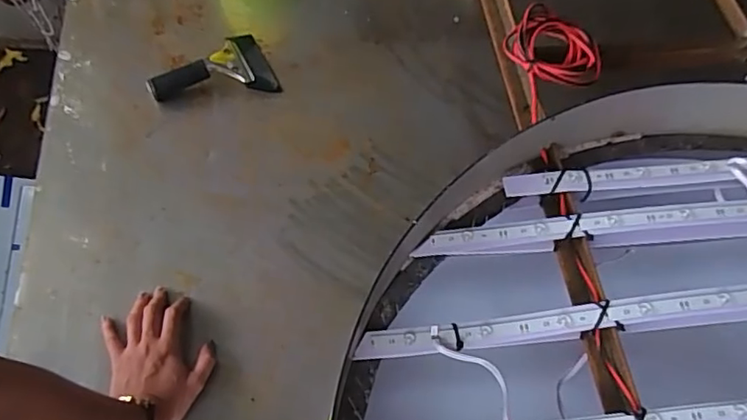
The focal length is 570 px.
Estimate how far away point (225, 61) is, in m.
0.805
